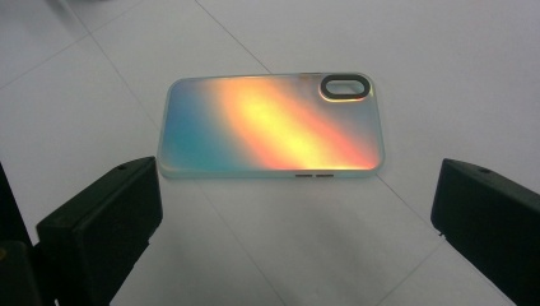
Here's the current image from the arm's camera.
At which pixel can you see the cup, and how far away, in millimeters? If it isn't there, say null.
null
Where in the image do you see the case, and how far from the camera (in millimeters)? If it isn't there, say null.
(274, 128), 183 mm
